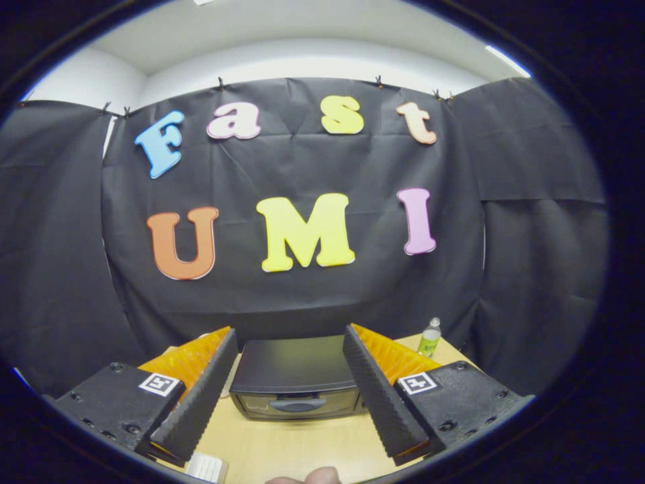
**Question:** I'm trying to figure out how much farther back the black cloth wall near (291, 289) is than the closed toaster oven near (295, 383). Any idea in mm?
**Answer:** approximately 441 millimetres

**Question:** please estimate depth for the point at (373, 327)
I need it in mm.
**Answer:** approximately 860 millimetres

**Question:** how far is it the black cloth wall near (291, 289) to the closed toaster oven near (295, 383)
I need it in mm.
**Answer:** approximately 465 millimetres

